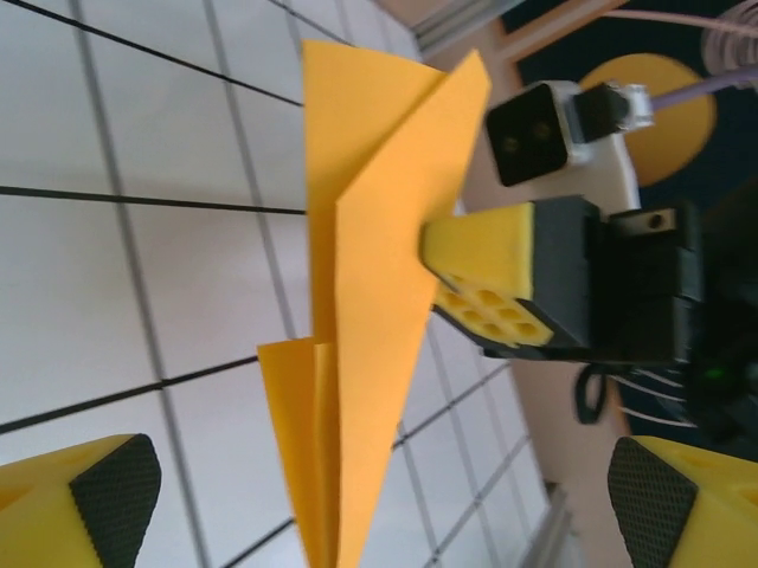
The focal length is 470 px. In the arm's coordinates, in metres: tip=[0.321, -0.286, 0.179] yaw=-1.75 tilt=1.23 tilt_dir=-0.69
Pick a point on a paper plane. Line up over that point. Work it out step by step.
Paper plane: at (367, 320)
Going straight down, the gripper lands at: (30, 495)
Offset right in the picture ≈ 0.027 m
Offset up in the picture ≈ 0.047 m
Picture right, in the arm's axes = (cos(yaw), sin(yaw)) = (cos(-1.75), sin(-1.75)) = (-0.178, -0.984)
Picture up, in the arm's axes = (-sin(yaw), cos(yaw)) = (0.984, -0.178)
Move = offset right × picture right + offset up × picture up = 0.027 × (-0.178, -0.984) + 0.047 × (0.984, -0.178) = (0.041, -0.035) m
Target = tip + move = (0.321, -0.286) + (0.041, -0.035) = (0.362, -0.321) m
Length of the move = √(0.041² + (-0.035)²) = 0.054 m
Lined up to begin with (within 0.02 m)? 0.054 ≥ 0.02, so no
